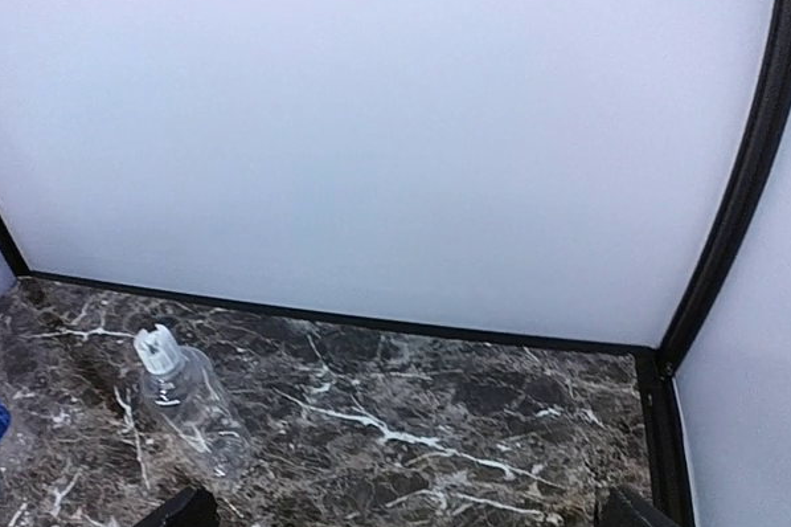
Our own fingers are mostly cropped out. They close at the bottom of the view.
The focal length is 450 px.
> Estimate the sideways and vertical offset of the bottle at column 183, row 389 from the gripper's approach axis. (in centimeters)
18.0 left, 12.7 down
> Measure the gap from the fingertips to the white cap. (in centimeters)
28.7
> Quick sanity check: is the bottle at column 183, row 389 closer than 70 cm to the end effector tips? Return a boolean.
true
